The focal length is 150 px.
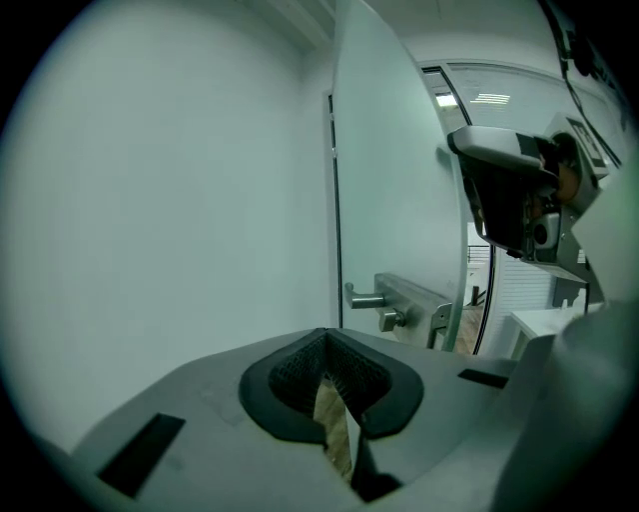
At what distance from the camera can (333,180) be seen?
38.81 inches

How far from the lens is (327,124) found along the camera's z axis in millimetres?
950

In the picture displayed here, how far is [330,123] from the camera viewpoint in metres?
0.936

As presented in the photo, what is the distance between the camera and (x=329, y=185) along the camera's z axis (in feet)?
3.298

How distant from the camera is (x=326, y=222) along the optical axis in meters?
1.044
